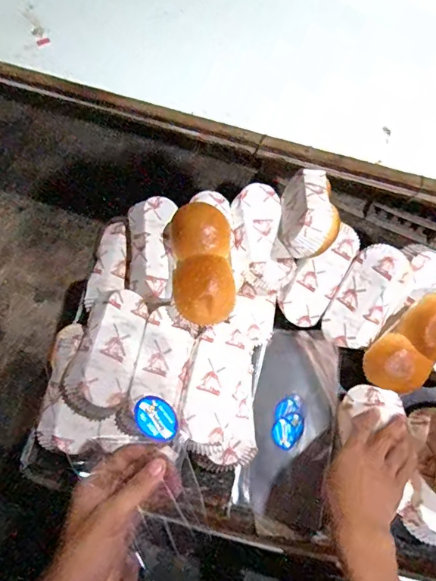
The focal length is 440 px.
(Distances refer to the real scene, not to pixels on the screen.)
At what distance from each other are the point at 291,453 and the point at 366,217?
1.646ft

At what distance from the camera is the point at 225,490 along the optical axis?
544 mm

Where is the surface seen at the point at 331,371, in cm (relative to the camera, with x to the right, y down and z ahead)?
(15.0, 10.8, 58.7)

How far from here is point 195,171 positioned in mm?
930

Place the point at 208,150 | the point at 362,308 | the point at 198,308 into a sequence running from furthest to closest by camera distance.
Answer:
the point at 208,150 > the point at 362,308 > the point at 198,308

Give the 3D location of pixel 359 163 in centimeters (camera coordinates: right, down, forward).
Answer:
(18.1, -16.4, 56.8)

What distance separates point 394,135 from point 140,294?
1.353ft

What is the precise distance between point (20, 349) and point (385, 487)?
640 mm

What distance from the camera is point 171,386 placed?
1.634ft

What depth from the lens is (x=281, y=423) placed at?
1.893ft

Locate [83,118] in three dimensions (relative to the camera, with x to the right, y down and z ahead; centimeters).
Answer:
(-23.3, -29.9, 76.7)

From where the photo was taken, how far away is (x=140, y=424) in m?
0.34

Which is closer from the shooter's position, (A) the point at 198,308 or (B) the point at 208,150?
(A) the point at 198,308

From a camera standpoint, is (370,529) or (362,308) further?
(362,308)

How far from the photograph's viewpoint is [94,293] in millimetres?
561

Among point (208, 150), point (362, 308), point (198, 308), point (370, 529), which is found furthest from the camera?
point (208, 150)

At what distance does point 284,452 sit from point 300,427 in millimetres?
38

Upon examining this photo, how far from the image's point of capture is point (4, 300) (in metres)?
0.82

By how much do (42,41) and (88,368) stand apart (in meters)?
0.53

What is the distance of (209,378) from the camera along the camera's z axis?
1.641 ft

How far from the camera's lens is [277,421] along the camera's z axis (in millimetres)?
578

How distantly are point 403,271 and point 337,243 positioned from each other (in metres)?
0.09
